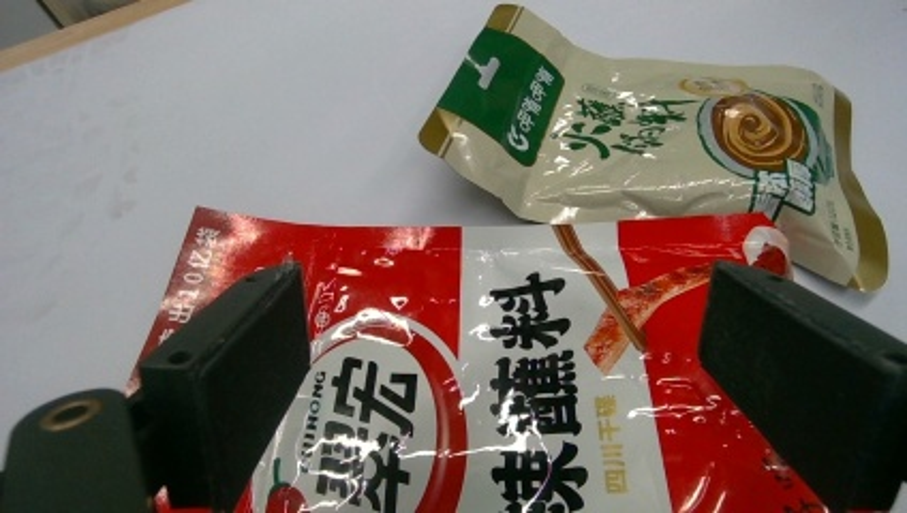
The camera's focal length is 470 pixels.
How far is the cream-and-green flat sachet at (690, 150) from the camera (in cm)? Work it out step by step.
Actual size ≈ 17.3 cm
Edges: (443, 94), (862, 189)
Apparent size = √((862 - 443)² + (189 - 94)²) = 430 px
Distance from the camera = focal length · actual size / apparent size = 470 · 17.3 / 430 = 18.9 cm
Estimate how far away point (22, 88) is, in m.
0.29
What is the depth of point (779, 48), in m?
0.25
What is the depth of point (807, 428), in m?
0.07
